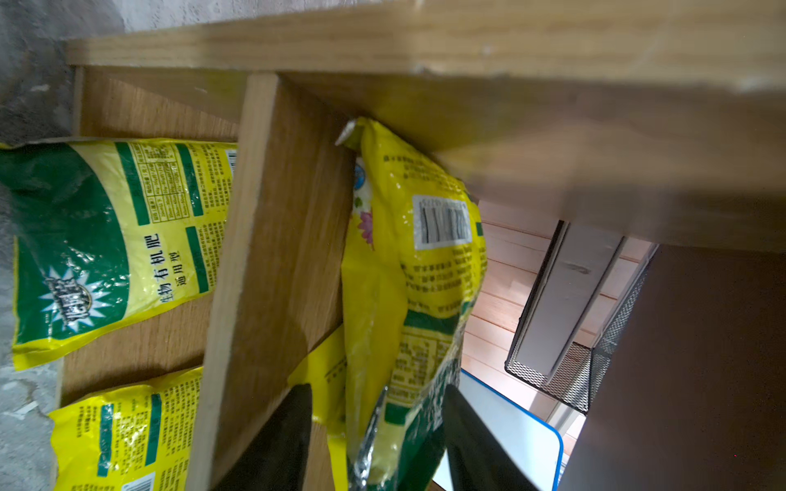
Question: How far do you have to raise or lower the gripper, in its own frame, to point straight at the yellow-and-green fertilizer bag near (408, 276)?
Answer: It's 0.041 meters up.

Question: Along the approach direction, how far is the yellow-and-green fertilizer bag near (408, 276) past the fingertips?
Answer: Looks like 0.010 meters.

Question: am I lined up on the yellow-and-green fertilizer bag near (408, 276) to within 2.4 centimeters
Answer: no

